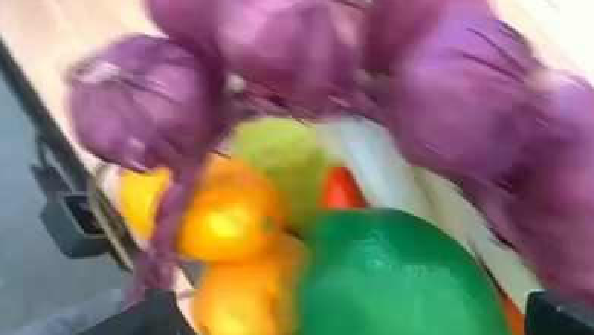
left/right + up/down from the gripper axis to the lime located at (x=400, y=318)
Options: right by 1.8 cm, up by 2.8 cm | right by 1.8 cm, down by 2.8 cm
right by 1.8 cm, down by 2.8 cm
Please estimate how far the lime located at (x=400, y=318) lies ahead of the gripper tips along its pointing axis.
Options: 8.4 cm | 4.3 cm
4.3 cm
